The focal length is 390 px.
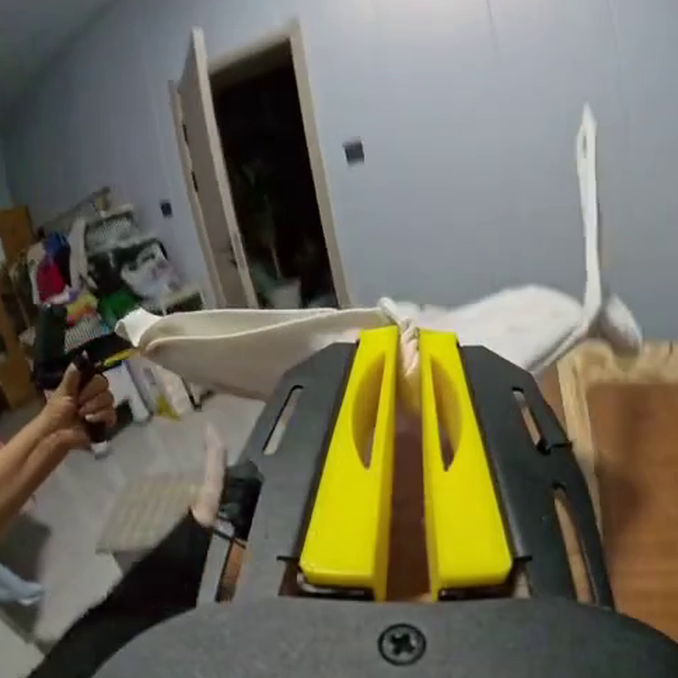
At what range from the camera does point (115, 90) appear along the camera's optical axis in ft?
8.58

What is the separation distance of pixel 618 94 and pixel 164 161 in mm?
2890

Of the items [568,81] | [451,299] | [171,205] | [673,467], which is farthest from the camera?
[171,205]

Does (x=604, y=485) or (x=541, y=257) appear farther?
(x=541, y=257)

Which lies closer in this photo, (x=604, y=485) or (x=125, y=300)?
(x=604, y=485)

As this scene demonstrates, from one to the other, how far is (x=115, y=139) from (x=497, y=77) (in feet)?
9.59

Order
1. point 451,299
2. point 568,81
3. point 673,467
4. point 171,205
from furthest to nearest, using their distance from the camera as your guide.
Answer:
1. point 171,205
2. point 451,299
3. point 568,81
4. point 673,467

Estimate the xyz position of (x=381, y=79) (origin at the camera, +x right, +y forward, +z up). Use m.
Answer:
(0.168, 1.773, 1.335)

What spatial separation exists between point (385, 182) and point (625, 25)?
1.45 metres

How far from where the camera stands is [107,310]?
2645mm

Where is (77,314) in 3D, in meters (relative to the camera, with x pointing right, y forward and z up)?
(-1.888, 2.541, 0.180)

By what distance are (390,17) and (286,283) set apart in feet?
8.15

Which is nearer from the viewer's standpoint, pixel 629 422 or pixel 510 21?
pixel 629 422

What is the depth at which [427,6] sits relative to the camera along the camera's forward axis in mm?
1518

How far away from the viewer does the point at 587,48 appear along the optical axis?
1.26 metres

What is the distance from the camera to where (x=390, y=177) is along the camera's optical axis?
1949mm

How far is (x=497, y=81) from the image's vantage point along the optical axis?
1.52 meters

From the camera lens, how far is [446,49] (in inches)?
61.76

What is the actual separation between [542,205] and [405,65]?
989 mm

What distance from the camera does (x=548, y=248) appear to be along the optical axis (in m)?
1.69

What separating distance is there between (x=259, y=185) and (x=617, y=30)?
9.080 ft

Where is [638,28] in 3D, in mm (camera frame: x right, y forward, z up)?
(1261, 1094, 1448)

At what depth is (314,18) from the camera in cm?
178.2
